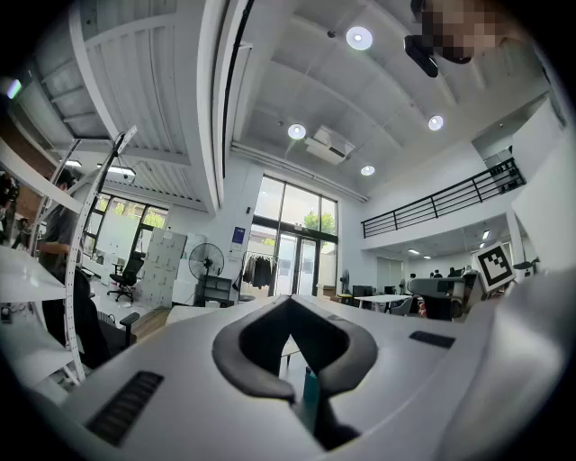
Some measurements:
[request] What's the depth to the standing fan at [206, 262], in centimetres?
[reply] I'd estimate 251.9 cm.
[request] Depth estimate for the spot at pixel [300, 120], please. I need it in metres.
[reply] Its depth is about 3.817 m.
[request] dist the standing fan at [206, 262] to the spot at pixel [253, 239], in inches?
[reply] Close to 68.9 in.
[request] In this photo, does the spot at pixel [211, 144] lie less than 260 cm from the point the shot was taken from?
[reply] yes
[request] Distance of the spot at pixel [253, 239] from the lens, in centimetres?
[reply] Estimated at 412.0 cm.
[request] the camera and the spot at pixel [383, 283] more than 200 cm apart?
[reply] yes
